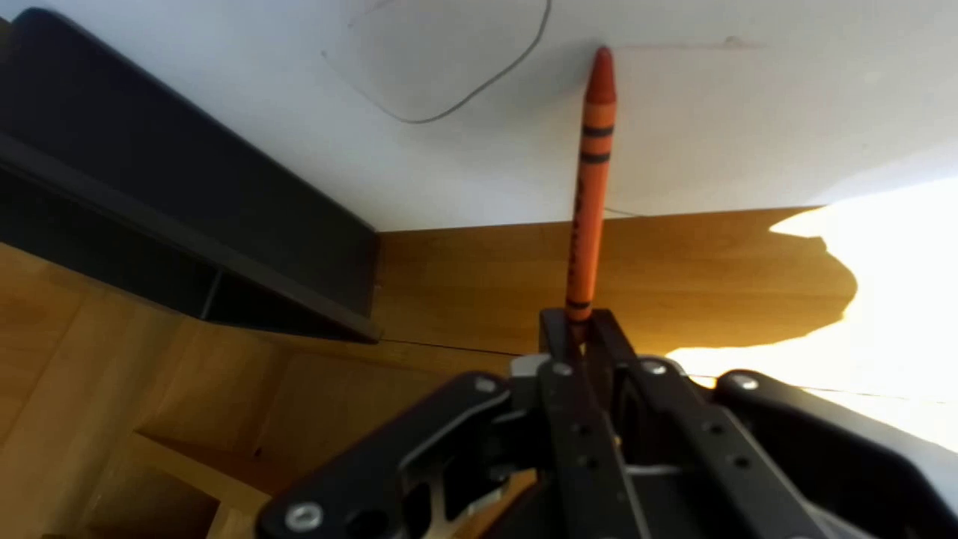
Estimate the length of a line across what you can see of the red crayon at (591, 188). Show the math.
True size ~ 7.5 cm
Endpoints: (578, 324), (606, 48)
Size in the image = sqrt((606 - 578)**2 + (324 - 48)**2) = 277 px
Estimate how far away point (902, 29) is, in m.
0.100
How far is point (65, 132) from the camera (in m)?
0.157
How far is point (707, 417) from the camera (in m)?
0.101
